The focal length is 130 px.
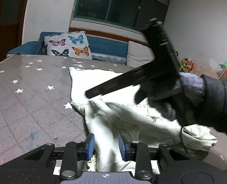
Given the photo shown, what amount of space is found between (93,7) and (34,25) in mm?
1321

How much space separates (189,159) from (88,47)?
1849 mm

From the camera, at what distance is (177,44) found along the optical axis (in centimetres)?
240.0

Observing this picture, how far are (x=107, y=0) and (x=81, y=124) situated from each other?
2.946 meters

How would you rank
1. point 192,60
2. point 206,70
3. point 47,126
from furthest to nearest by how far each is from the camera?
point 192,60 → point 206,70 → point 47,126

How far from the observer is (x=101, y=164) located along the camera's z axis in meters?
0.156

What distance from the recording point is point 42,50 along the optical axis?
162.5 centimetres

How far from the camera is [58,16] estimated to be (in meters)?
1.686

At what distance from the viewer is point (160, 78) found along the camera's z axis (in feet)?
0.642

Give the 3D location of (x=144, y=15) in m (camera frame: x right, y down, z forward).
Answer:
(0.771, -1.851, 2.672)

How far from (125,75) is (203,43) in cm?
235.6

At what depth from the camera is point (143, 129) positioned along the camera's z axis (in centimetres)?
26.2

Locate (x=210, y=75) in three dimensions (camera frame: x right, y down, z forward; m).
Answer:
(1.539, -0.298, 1.629)

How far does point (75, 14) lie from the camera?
2.322 meters

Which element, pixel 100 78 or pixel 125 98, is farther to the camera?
pixel 100 78

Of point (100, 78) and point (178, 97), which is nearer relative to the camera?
point (178, 97)

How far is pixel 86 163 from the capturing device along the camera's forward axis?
0.554 ft

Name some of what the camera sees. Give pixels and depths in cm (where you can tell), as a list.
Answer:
- butterfly cushion (67, 43): 157.2 cm
- dark sleeve (224, 108)
- white garment (140, 122): 28.3 cm
- grey star-patterned table (26, 96): 27.3 cm
- blue sofa (105, 47): 199.0 cm
